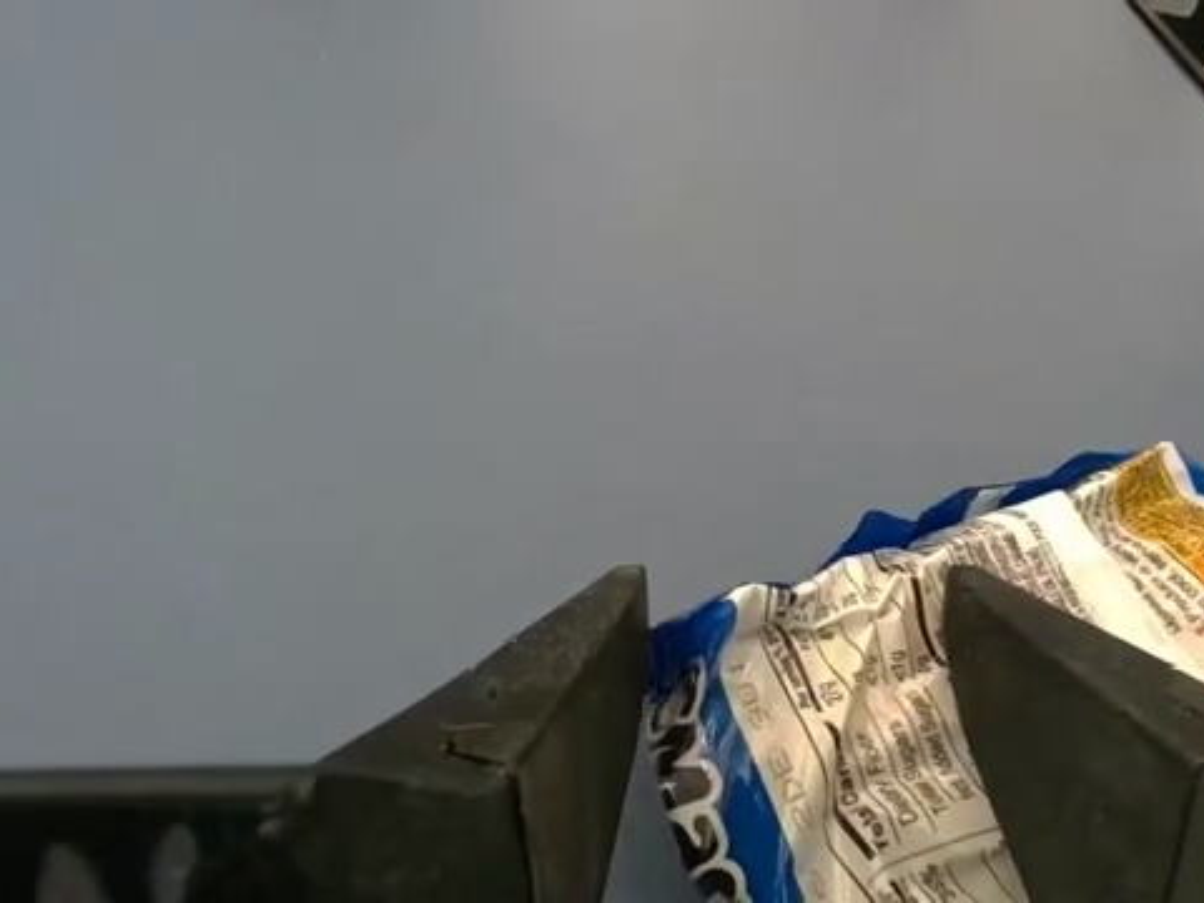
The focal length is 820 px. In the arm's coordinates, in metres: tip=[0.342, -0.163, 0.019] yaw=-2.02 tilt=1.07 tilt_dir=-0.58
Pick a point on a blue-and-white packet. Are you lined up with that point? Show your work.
Blue-and-white packet: pixel (871, 711)
Where the gripper would land if it went straight down: (799, 600)
Gap right in the picture ≈ 0.005 m
Gap up in the picture ≈ -0.018 m
Picture right, in the arm's axes = (cos(yaw), sin(yaw)) = (cos(-2.02), sin(-2.02)) = (-0.434, -0.901)
Picture up, in the arm's axes = (-sin(yaw), cos(yaw)) = (0.901, -0.434)
Move = gap right × picture right + gap up × picture up = 0.005 × (-0.434, -0.901) + (-0.018) × (0.901, -0.434) = (-0.018, 0.003) m
Target = tip + move = (0.342, -0.163) + (-0.018, 0.003) = (0.324, -0.160) m
Distance to move = √((-0.018)² + 0.003²) = 0.018 m
Lined up (within 0.02 m)? 0.018 < 0.02, so yes
